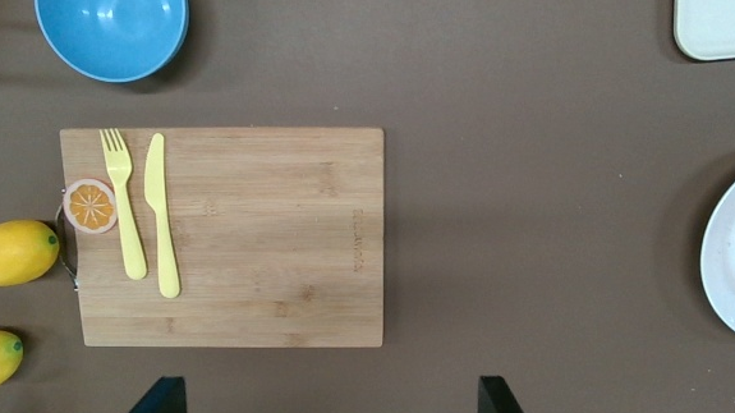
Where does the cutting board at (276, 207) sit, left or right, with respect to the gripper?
left
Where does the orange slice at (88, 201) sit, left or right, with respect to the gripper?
left
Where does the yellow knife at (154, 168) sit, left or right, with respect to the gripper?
left
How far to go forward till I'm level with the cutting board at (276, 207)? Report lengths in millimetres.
357
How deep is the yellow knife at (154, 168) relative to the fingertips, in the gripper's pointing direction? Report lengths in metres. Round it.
0.35
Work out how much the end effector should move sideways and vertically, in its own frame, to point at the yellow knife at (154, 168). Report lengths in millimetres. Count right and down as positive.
[-206, -64]
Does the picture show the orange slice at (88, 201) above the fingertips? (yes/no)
yes
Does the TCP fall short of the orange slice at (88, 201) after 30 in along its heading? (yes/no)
no
